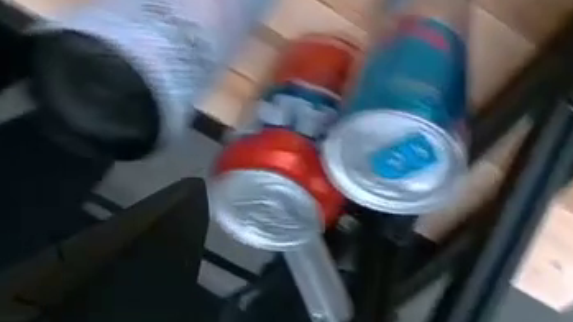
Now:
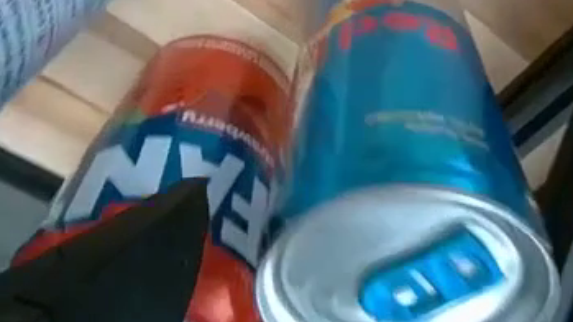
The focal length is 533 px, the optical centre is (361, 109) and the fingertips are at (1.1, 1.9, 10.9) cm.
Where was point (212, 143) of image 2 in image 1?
[317, 100]
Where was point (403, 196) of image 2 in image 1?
[394, 116]
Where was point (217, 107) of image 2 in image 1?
[320, 79]
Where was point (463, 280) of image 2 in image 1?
[419, 160]
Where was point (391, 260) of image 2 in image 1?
[387, 146]
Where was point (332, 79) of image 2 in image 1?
[376, 58]
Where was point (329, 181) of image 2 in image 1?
[360, 107]
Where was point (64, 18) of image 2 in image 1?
[239, 34]
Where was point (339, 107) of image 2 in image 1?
[368, 73]
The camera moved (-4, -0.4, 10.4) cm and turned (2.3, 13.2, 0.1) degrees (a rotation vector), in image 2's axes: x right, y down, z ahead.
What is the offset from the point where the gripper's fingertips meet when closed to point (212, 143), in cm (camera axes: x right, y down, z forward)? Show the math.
In image 1: (317, 100)
Lens distortion: small
Corrected for the turn = (317, 100) rotated by (-2.3, -13.2, -0.1) degrees = (189, 122)
Shift in x = 189 - 212 = -23 px
Pixels from centre = 189 - 361 = -172 px
Depth = (focal length * move right - pixels from centre * move ahead) / shift = (533 * (-4) - (-172) * 10.4) / (-23) = (-2132 - (-1788.8)) / (-23) = -343.2 / (-23) = 14.9 cm
Right of the camera = (x - centre x) * depth / focal length = (212 - 361) * 14.9 / 533 = -4.2 cm
Down from the camera = (y - centre y) * depth / focal length = (143 - 109) * 14.9 / 533 = 1.0 cm
Offset = (right, down, depth) - fingertips = (-4.2, 1.0, 14.9) - (1.1, 1.9, 10.9) = (-5.3, -0.9, 4.0) cm
Between the fingers? no
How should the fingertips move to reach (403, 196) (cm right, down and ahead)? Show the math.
In image 1: (394, 116)
Lens distortion: small
Corrected for the turn = (394, 116) rotated by (-2.3, -13.2, -0.1) degrees = (270, 138)
Shift in x = 270 - 403 = -133 px
Pixels from centre = 270 - 361 = -91 px
Depth = (focal length * move right - pixels from centre * move ahead) / shift = (533 * (-4) - (-91) * 10.4) / (-133) = (-2132 - (-946.4)) / (-133) = -1185.6 / (-133) = 8.9 cm
Right of the camera = (x - centre x) * depth / focal length = (403 - 361) * 8.9 / 533 = 0.7 cm
Down from the camera = (y - centre y) * depth / focal length = (196 - 109) * 8.9 / 533 = 1.5 cm
Offset = (right, down, depth) - fingertips = (0.7, 1.5, 8.9) - (1.1, 1.9, 10.9) = (-0.4, -0.4, -2.0) cm
Between the fingers? maybe
